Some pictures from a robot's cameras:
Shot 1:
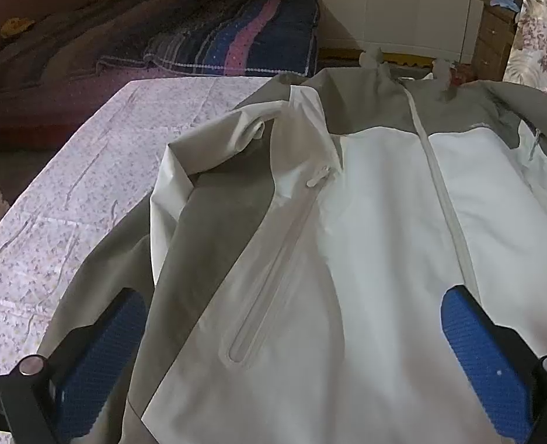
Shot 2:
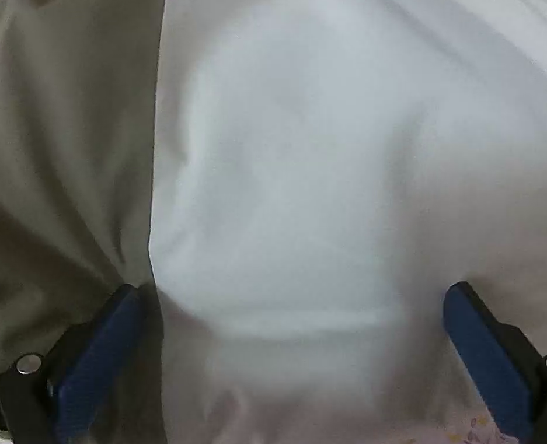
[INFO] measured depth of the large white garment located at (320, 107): 0.12m
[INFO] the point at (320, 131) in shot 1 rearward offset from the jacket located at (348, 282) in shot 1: 0.11m
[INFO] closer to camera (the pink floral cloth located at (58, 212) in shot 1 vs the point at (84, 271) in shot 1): the point at (84, 271) in shot 1
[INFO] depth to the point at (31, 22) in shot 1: 1.90m
